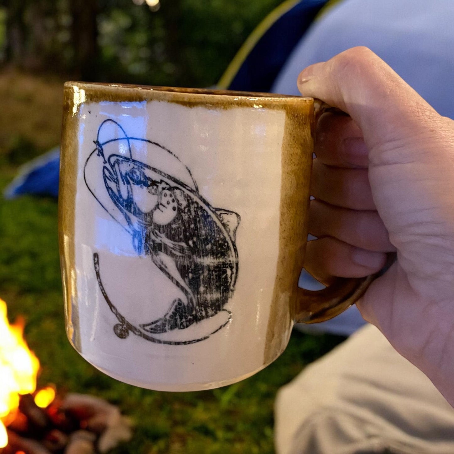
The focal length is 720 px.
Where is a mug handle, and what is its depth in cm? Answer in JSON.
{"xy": [336, 288], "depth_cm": 28.5}
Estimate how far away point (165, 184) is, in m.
0.228
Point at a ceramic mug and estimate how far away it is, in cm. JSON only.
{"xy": [186, 232], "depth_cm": 23.2}
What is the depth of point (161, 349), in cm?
24.1
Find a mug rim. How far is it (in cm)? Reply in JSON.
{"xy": [178, 95], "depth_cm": 22.2}
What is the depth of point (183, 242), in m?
0.232
